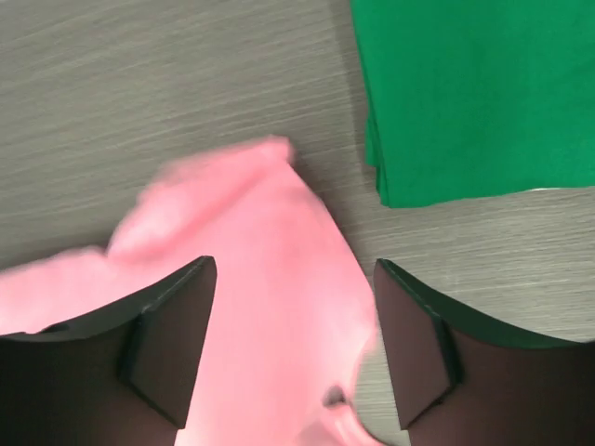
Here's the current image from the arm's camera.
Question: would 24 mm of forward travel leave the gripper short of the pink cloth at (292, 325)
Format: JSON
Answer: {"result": true}

